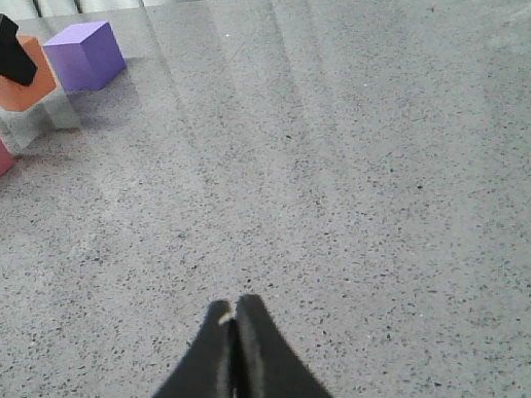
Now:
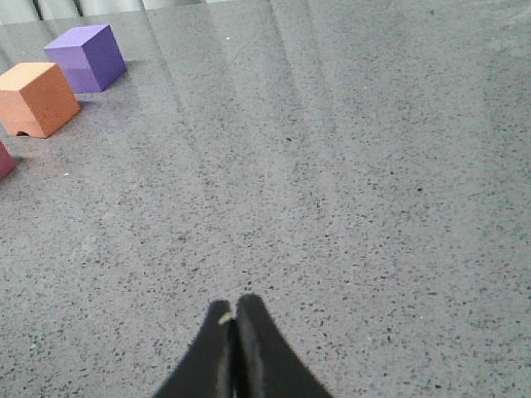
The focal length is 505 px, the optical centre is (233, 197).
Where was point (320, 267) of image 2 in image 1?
[320, 265]
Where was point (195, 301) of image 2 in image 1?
[194, 299]
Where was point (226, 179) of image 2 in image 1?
[226, 177]
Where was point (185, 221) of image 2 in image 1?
[185, 219]
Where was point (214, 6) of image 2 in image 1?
[214, 3]
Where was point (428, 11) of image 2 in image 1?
[428, 8]
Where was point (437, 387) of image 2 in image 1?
[437, 385]
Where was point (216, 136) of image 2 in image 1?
[215, 133]
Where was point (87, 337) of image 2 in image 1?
[86, 335]
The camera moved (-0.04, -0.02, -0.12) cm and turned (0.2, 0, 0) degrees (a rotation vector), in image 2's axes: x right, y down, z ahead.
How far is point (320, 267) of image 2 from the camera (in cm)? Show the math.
Match in image 1: (320, 265)
Lens distortion: small
Corrected for the turn = (320, 265) rotated by (-0.2, 0, 0) degrees = (320, 267)
Disparity in x = 320 - 320 = 0 px, too small to triangulate
Estimated depth ≈ 31.2 cm
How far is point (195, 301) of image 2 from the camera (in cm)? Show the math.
Match in image 1: (194, 299)
Lens distortion: small
Corrected for the turn = (194, 299) rotated by (-0.2, 0, 0) degrees = (194, 301)
Disparity in x = 194 - 195 = -1 px, too small to triangulate
Estimated depth ≈ 31.5 cm
